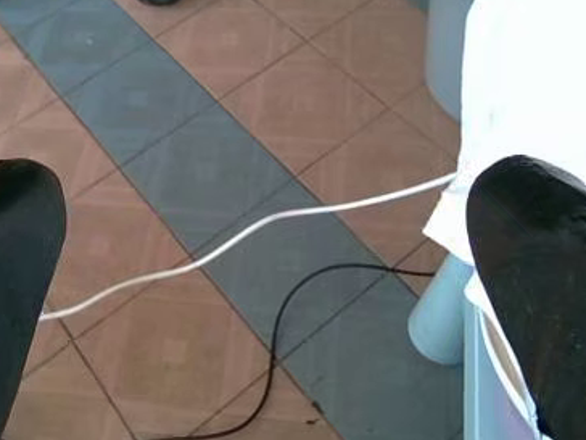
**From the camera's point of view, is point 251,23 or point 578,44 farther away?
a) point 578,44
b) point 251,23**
b

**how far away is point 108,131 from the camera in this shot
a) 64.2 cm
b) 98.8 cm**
b

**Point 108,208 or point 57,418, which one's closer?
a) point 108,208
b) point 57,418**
b

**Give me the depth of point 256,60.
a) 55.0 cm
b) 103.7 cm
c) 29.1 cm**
b

